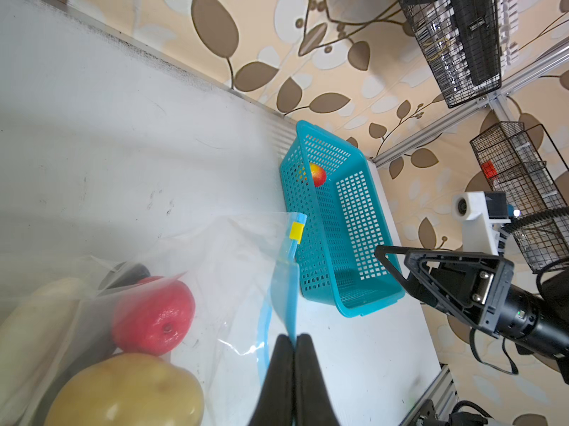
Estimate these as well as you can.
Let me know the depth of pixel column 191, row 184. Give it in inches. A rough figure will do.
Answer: Roughly 15 inches.
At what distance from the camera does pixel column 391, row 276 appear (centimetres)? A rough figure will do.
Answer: Roughly 53 centimetres.
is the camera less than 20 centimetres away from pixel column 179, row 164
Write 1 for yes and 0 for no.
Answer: 0
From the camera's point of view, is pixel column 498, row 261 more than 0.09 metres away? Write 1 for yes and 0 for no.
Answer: 1
